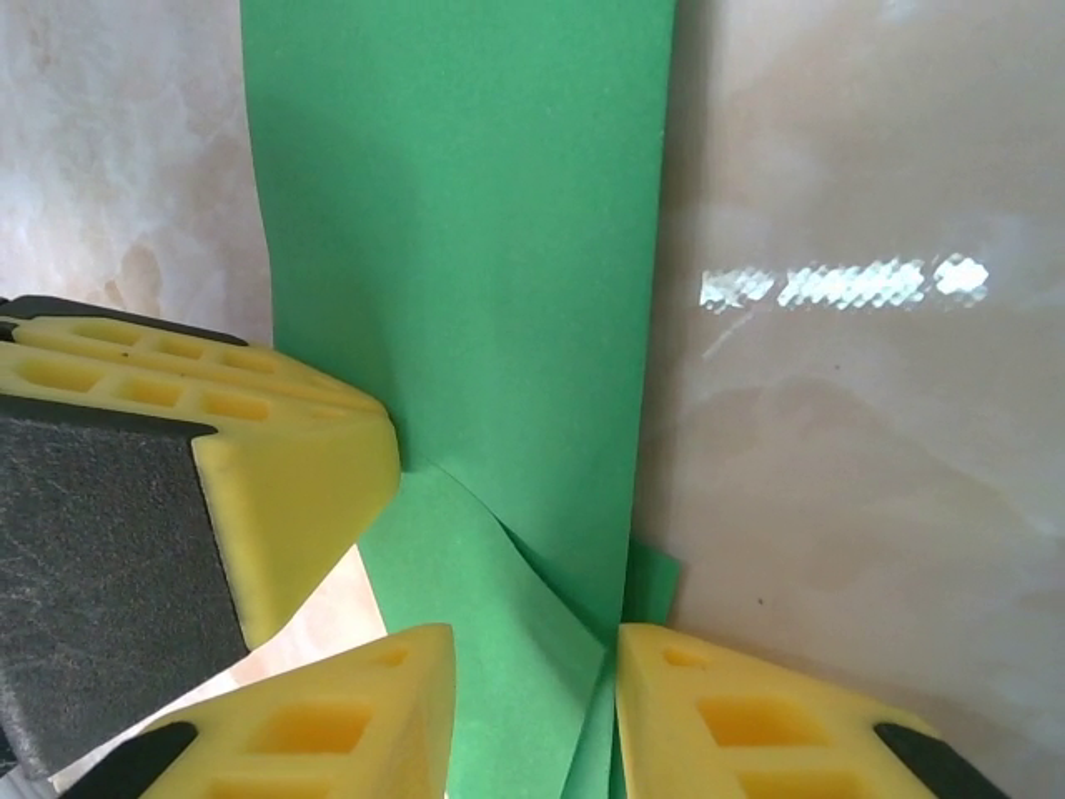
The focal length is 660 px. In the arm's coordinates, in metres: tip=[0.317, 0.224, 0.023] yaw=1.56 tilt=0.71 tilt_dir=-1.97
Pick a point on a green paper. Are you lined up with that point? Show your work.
Green paper: at (468, 250)
Spot straight below the gripper: (581, 621)
Offset right in the picture ~ -0.022 m
Offset up in the picture ~ 0.057 m
Picture right, in the arm's axes = (cos(yaw), sin(yaw)) = (cos(1.56), sin(1.56)) = (0.011, 1.000)
Picture up, in the arm's axes = (-sin(yaw), cos(yaw)) = (-1.000, 0.011)
Move = offset right * picture right + offset up * picture up = -0.022 * (0.011, 1.000) + 0.057 * (-1.000, 0.011) = (-0.057, -0.021) m
Target = tip + move = (0.317, 0.224) + (-0.057, -0.021) = (0.260, 0.203) m
Distance to move = sqrt((-0.057)**2 + (-0.021)**2) = 0.061 m
Lined up (within 0.02 m)? 0.061 >= 0.02, so no
